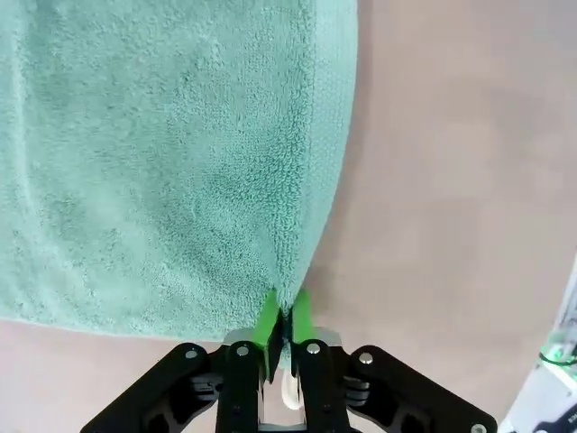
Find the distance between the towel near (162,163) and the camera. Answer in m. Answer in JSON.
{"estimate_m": 0.138}

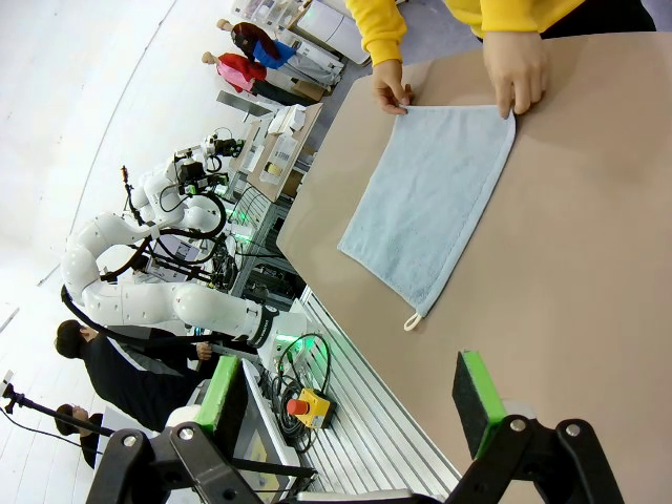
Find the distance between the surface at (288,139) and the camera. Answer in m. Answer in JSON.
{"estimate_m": 2.118}

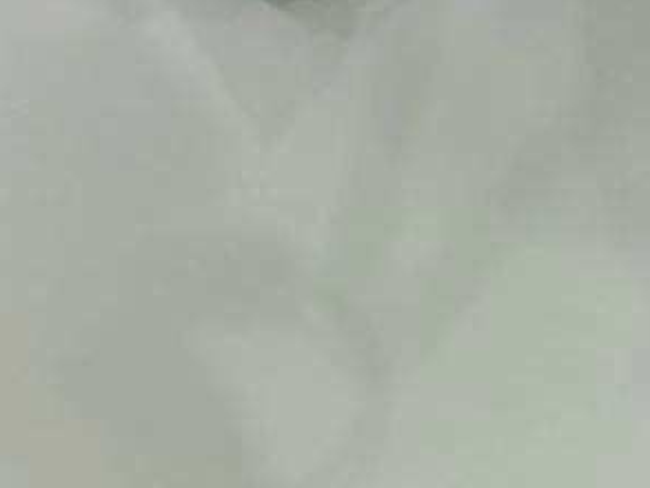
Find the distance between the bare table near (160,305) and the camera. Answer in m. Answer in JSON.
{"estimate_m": 0.294}

